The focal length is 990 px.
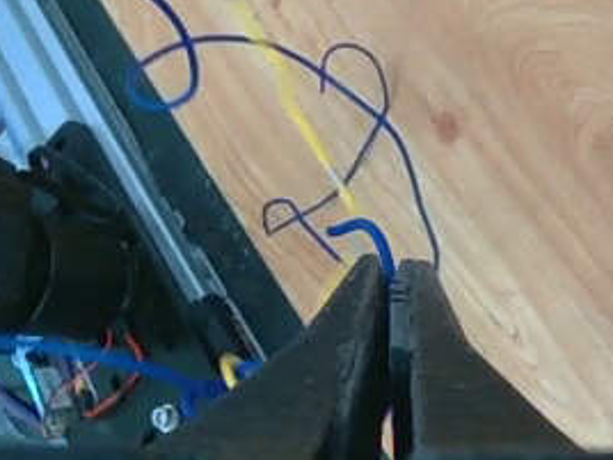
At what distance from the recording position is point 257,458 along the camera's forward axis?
0.077 meters

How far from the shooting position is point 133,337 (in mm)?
533

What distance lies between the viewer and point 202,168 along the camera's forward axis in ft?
1.798

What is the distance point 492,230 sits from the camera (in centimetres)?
42.6

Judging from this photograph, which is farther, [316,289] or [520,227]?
[316,289]

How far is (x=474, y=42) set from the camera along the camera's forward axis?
0.444 meters

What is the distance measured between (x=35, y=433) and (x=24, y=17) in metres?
0.260

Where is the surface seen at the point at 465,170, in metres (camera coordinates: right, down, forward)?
(0.072, -0.027, 0.437)

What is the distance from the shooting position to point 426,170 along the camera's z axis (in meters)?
0.450

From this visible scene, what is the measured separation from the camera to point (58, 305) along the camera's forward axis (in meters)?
0.493

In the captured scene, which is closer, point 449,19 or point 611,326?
point 611,326

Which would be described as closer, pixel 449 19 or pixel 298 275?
pixel 449 19

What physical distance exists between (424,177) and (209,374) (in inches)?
5.89

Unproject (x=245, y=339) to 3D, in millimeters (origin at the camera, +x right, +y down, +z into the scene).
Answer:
(-28, 55, 514)

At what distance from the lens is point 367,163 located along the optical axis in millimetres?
471

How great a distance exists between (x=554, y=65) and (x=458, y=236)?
87 millimetres

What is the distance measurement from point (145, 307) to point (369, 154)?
0.149m

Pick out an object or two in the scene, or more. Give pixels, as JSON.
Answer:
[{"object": "blue cable", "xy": [383, 243]}]
